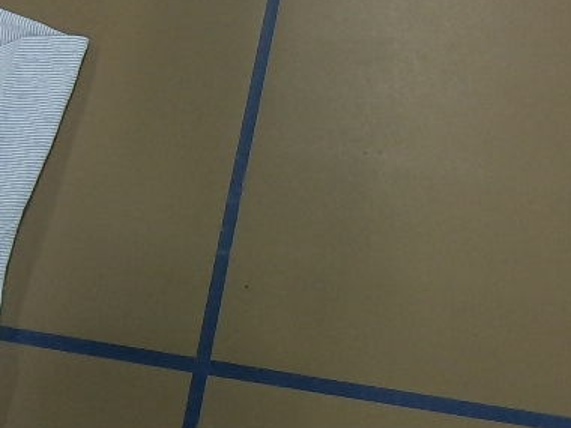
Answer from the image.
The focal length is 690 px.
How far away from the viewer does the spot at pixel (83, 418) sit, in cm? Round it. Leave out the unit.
47

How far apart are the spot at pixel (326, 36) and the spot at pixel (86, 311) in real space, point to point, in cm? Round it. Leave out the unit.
27

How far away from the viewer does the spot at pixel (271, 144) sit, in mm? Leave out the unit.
512

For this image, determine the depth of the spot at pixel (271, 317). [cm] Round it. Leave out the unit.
48

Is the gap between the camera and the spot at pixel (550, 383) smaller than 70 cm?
Yes

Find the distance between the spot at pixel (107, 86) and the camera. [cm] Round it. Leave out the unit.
52

